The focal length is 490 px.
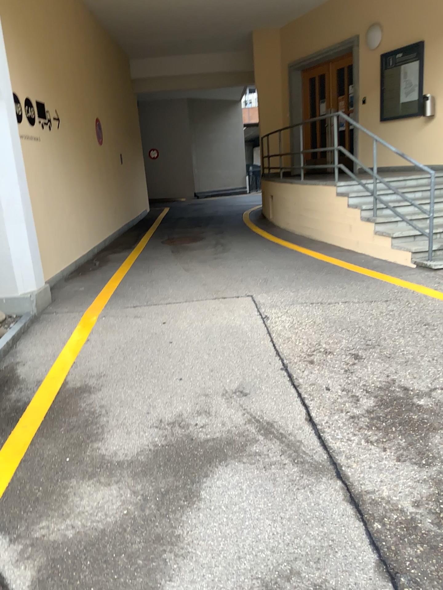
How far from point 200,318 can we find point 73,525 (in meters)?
2.52

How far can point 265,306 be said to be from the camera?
15.4 feet

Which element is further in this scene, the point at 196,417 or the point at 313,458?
the point at 196,417

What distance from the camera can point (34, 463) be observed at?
2.65m

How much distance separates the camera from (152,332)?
14.2 feet

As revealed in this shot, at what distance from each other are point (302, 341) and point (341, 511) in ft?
6.06

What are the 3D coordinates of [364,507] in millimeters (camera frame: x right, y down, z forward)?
(622, 944, 2115)

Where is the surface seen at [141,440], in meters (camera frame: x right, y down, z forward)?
(-0.45, 0.86, 2.77)

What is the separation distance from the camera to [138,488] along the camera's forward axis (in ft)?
7.81

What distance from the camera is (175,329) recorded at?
4324 millimetres

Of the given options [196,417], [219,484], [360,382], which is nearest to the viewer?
[219,484]

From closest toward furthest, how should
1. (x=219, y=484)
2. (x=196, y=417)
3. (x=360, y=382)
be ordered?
(x=219, y=484)
(x=196, y=417)
(x=360, y=382)

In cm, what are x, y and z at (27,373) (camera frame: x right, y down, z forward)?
(-146, 64, 370)

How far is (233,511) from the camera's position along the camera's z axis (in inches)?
85.4

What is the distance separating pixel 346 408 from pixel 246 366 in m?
0.87

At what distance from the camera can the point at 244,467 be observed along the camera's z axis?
2453 mm

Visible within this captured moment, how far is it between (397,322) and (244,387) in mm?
1590

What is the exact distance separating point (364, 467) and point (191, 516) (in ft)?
2.80

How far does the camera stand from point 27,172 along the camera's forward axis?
15.9 feet

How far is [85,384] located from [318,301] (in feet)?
7.60

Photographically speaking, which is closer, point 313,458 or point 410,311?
point 313,458

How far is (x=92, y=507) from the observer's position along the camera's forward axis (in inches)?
89.9
